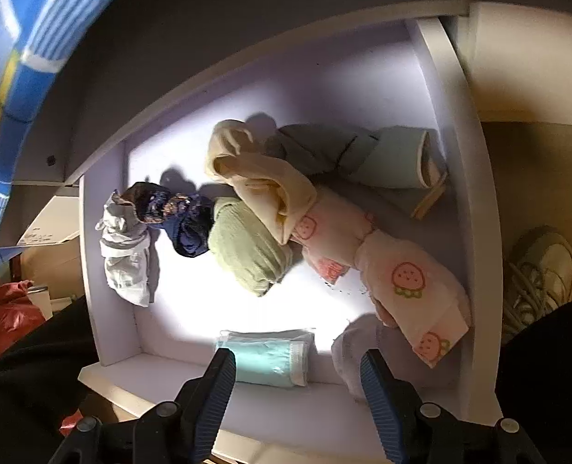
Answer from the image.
Point to a green roll. It may not be in the frame, in which case answer 'null'. (248, 252)
How far away does the white drawer seen at (475, 188) sit from the point where this was shot? Round it. It may not be in the frame, in which case answer 'null'. 5 inches
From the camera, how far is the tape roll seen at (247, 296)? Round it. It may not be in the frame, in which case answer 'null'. null
